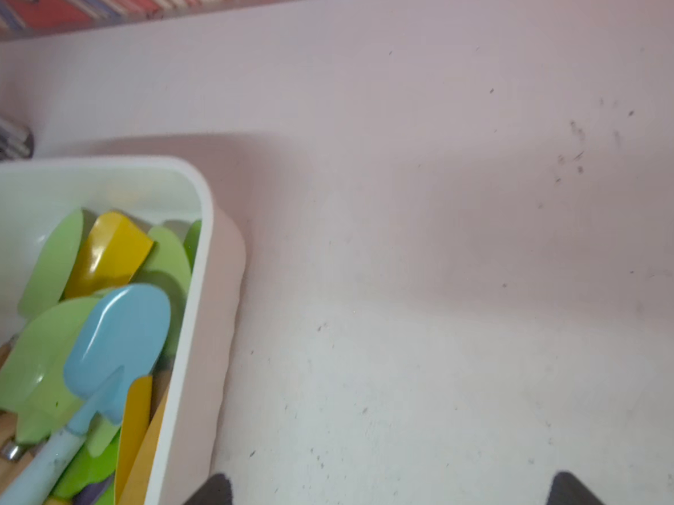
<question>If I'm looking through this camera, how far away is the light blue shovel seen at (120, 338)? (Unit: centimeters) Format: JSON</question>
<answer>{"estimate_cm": 30.5}</answer>
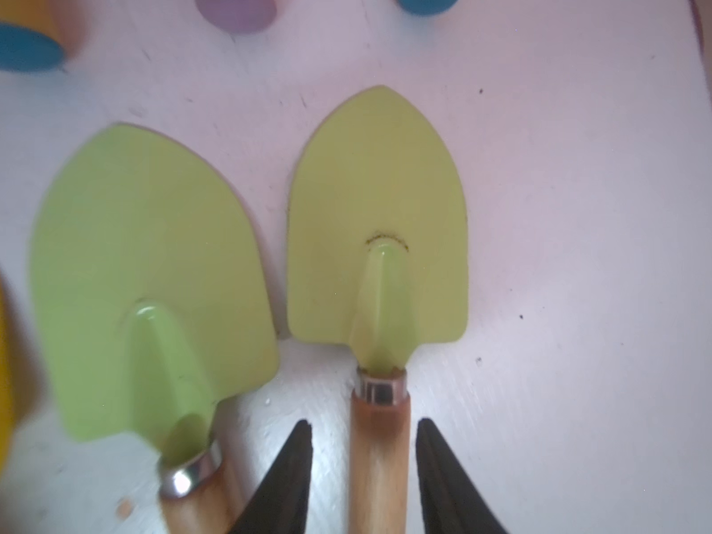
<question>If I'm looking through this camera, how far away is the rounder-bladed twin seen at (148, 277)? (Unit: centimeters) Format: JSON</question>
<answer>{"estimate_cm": 10.8}</answer>
